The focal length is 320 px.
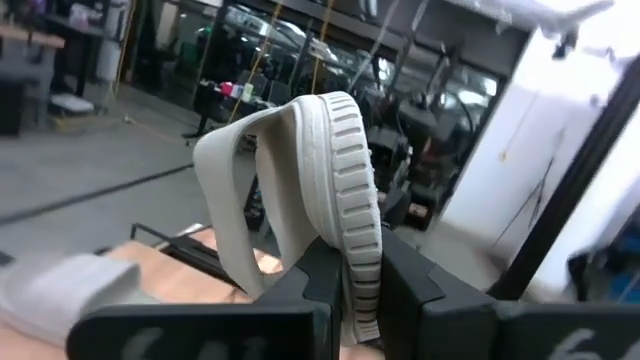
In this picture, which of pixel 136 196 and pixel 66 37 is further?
pixel 66 37

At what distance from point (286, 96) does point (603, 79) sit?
4.274 m

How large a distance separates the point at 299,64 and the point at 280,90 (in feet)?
1.552

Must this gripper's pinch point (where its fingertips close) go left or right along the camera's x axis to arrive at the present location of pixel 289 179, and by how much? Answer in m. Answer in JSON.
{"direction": "left", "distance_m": 0.022}

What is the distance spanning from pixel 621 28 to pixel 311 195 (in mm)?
4981

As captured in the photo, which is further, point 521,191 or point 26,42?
point 521,191

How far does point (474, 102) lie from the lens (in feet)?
15.258

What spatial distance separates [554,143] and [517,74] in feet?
3.614

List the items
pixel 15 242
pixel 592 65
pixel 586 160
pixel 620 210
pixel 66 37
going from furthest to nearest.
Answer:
pixel 592 65 → pixel 620 210 → pixel 66 37 → pixel 15 242 → pixel 586 160

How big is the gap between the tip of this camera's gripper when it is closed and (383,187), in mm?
348

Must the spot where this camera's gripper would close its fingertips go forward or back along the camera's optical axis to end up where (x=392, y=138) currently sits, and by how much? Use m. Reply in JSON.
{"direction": "forward", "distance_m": 0.340}

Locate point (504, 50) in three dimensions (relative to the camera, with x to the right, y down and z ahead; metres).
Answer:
(2.505, -1.835, 4.435)

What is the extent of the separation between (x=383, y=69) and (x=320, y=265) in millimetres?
5016

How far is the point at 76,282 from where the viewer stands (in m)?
0.358

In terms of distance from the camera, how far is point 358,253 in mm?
86

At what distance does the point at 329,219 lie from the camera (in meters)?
0.088

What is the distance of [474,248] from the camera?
480.7 cm

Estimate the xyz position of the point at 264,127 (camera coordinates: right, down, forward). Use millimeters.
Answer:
(-21, -20, 115)

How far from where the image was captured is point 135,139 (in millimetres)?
3818

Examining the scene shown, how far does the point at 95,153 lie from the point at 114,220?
4.062ft

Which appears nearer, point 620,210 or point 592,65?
point 620,210

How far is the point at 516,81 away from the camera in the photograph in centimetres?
447.1

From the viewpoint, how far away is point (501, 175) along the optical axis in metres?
4.760

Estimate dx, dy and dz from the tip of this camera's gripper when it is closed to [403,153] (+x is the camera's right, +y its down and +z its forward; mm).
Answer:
(101, -60, 338)

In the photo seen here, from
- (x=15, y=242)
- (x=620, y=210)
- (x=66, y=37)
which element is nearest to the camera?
(x=15, y=242)

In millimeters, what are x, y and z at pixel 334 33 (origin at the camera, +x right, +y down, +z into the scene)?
(163, -2178, 4693)

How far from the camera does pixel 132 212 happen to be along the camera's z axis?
243.6cm
